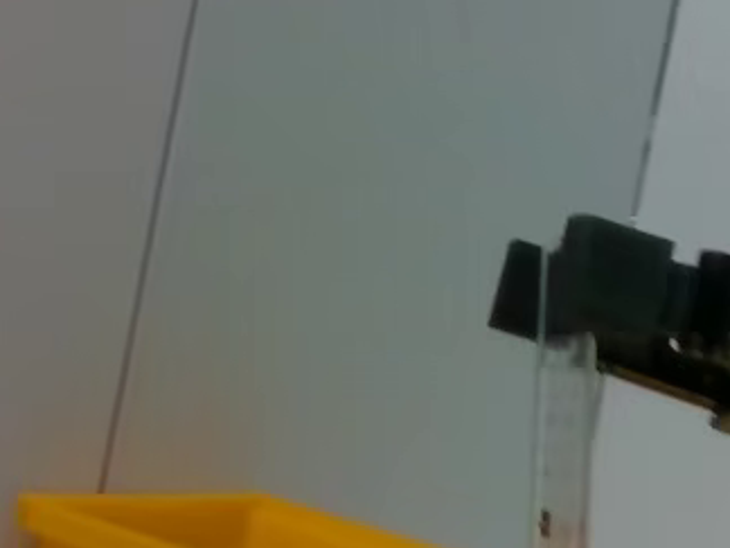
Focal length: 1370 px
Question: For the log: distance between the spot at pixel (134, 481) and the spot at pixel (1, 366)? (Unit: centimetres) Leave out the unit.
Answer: 8.6

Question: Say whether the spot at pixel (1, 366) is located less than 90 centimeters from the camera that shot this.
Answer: yes

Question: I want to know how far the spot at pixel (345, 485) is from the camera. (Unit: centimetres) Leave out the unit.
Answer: 64.3

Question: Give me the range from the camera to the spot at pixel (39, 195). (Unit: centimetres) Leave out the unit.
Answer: 46.7

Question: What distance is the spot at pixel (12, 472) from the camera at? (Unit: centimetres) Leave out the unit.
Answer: 47.6

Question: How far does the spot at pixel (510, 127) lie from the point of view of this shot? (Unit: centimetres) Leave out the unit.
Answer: 71.0

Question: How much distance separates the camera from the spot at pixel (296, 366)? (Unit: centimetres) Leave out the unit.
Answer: 59.8

